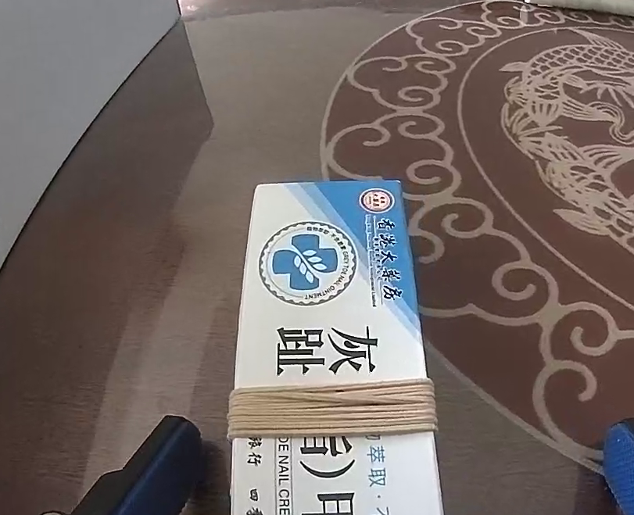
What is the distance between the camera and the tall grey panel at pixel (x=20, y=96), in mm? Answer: Approximately 172 mm
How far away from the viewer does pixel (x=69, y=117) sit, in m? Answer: Approximately 0.209 m
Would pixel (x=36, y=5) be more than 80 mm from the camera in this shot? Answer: Yes
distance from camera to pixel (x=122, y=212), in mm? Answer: Approximately 180 mm
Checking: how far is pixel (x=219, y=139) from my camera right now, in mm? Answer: Approximately 198 mm
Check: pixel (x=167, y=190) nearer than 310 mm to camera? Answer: Yes
